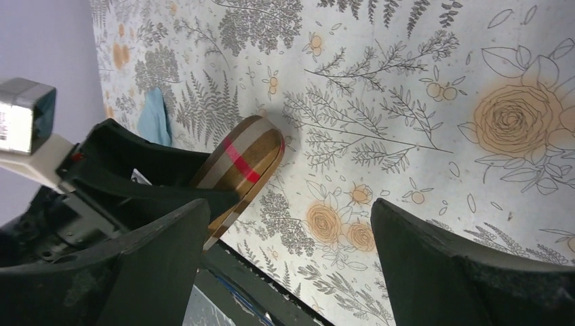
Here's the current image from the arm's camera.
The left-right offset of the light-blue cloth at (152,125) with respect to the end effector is 23 centimeters left.
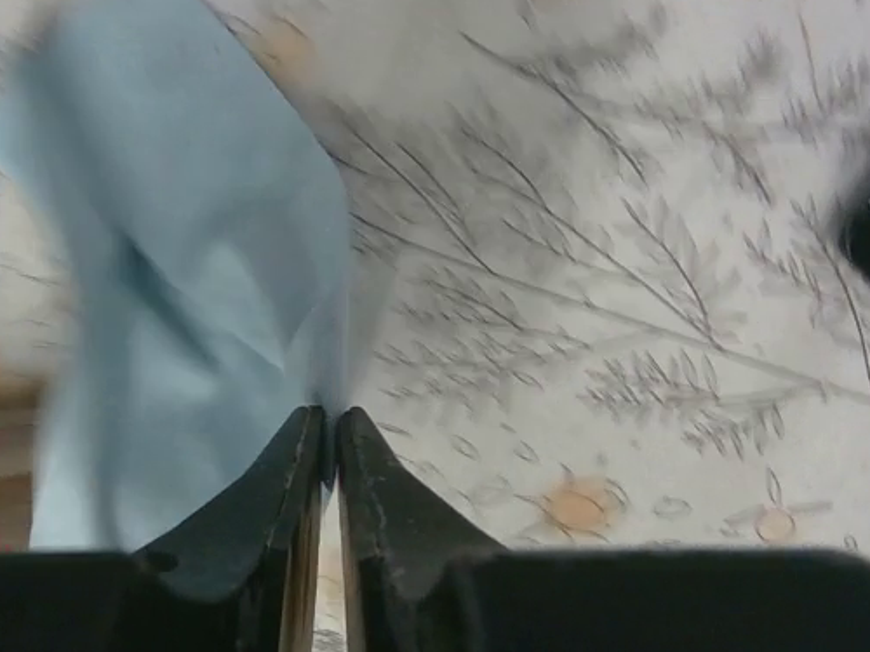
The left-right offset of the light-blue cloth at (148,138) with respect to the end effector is 4 centimeters left.
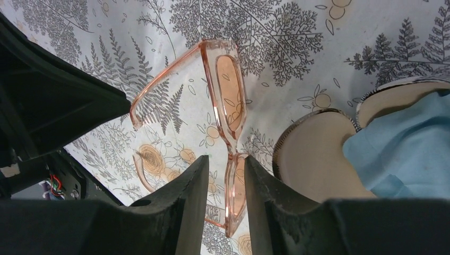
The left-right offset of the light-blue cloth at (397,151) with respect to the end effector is 9 centimeters right.
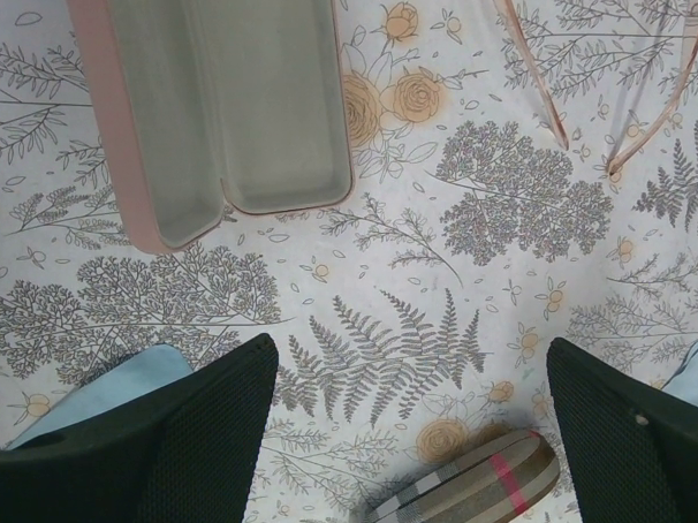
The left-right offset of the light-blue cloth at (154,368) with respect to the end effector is 15 centimeters left.
